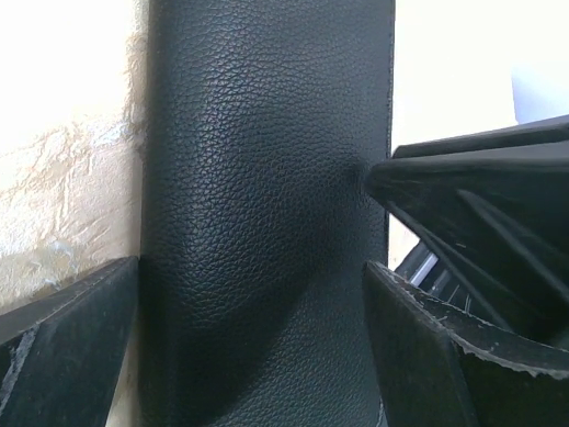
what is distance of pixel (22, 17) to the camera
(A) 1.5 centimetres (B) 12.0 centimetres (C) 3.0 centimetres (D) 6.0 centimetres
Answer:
B
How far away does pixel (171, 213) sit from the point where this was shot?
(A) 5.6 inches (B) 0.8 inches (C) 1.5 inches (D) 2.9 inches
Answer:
A
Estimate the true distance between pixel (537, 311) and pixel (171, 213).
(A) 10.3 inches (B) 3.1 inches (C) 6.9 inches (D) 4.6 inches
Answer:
D
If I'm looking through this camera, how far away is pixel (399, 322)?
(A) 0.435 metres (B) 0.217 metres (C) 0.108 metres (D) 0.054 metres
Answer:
C
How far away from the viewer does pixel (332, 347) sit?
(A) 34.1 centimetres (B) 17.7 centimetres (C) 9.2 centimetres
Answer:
B
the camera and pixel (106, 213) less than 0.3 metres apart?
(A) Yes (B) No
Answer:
A
